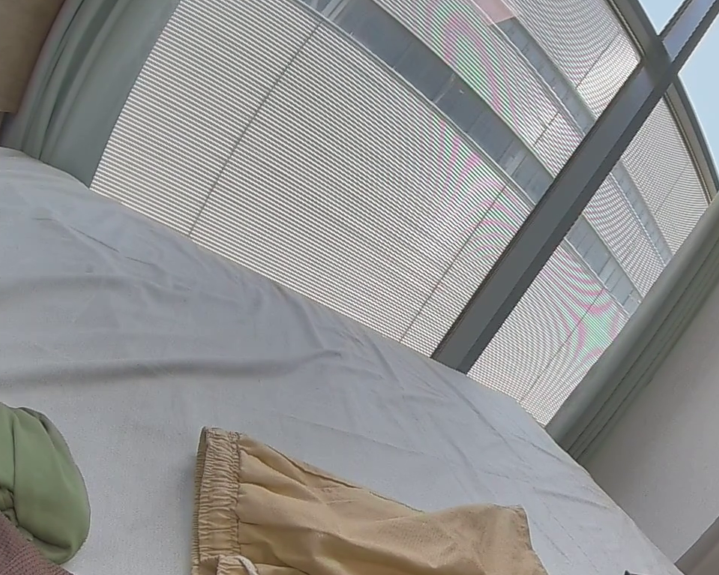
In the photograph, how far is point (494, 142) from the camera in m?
1.310

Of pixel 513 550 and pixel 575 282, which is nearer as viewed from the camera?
pixel 513 550

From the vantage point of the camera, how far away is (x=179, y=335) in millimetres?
520

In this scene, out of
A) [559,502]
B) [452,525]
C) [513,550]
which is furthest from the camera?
[559,502]

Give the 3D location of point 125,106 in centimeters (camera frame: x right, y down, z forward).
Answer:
(-60.6, -48.8, 95.0)

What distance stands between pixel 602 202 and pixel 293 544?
1.745 m

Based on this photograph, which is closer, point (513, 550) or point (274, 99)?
point (513, 550)

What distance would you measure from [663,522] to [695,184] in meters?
1.864

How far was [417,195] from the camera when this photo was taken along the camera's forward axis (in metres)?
1.284

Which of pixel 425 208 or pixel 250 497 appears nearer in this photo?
pixel 250 497

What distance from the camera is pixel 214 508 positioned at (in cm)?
25.1

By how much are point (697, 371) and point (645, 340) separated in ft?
1.202

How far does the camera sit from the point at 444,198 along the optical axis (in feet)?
4.315

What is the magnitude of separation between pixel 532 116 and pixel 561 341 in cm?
97.9

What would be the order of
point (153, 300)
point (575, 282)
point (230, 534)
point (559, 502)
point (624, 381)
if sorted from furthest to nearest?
point (624, 381) → point (575, 282) → point (559, 502) → point (153, 300) → point (230, 534)

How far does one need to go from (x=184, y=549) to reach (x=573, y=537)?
0.690 meters

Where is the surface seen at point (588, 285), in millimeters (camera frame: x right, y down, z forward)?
(1021, -52, 1593)

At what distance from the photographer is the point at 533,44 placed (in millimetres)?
1228

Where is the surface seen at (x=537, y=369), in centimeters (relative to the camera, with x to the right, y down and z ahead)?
(81.3, 35.3, 164.5)

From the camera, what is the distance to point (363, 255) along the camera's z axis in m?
1.295

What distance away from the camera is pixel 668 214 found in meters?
1.657

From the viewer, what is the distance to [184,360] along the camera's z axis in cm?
46.8

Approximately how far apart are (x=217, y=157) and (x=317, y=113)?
0.966ft
